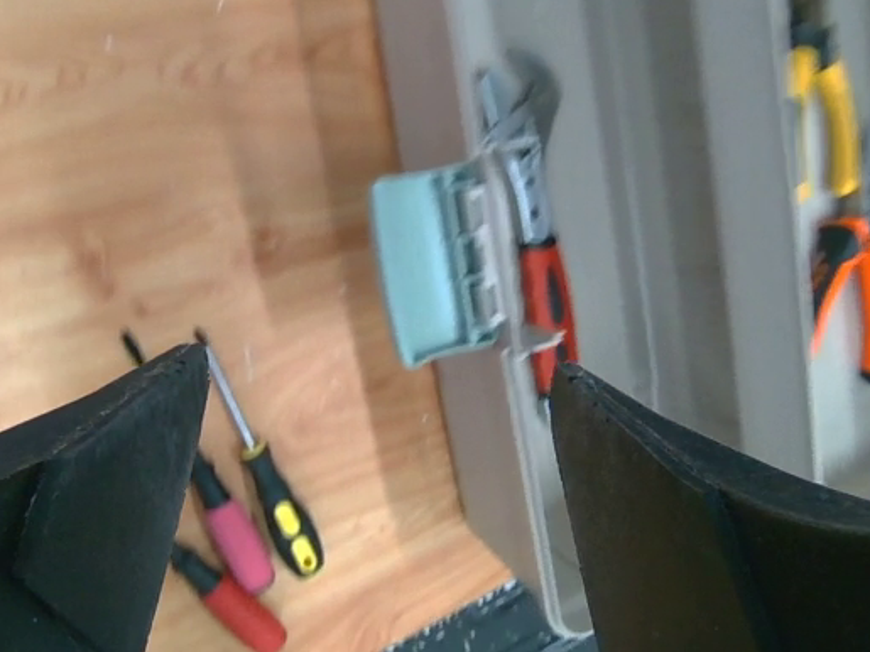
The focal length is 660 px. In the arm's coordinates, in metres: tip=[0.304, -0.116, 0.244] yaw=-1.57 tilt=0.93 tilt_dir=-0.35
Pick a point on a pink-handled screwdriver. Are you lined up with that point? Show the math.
Pink-handled screwdriver: at (239, 541)
Where the gripper would land, going straight down: (205, 306)
Gap right in the image ≈ 0.018 m
Gap up in the image ≈ -0.128 m
Image right, in the arm's axes = (cos(yaw), sin(yaw)) = (cos(-1.57), sin(-1.57)) = (0.001, -1.000)
Image up, in the arm's axes = (-sin(yaw), cos(yaw)) = (1.000, 0.001)
Move = gap right * image right + gap up * image up = 0.018 * (0.001, -1.000) + (-0.128) * (1.000, 0.001) = (-0.128, -0.018) m
New position = tip + move = (0.304, -0.116) + (-0.128, -0.018) = (0.176, -0.134) m
Length of the move = sqrt((-0.128)^2 + (-0.018)^2) = 0.129 m
Lined up (within 0.02 m)? 0.129 >= 0.02, so no
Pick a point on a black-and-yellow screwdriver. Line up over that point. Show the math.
Black-and-yellow screwdriver: at (291, 527)
Where the gripper would land, going straight down: (205, 306)
Gap right in the image ≈ 0.046 m
Gap up in the image ≈ -0.123 m
Image right, in the arm's axes = (cos(yaw), sin(yaw)) = (cos(-1.57), sin(-1.57)) = (0.001, -1.000)
Image up, in the arm's axes = (-sin(yaw), cos(yaw)) = (1.000, 0.001)
Move = gap right * image right + gap up * image up = 0.046 * (0.001, -1.000) + (-0.123) * (1.000, 0.001) = (-0.123, -0.046) m
New position = tip + move = (0.304, -0.116) + (-0.123, -0.046) = (0.181, -0.162) m
Length of the move = sqrt((-0.123)^2 + (-0.046)^2) = 0.131 m
Lined up before moving (within 0.02 m)? 0.131 >= 0.02, so no
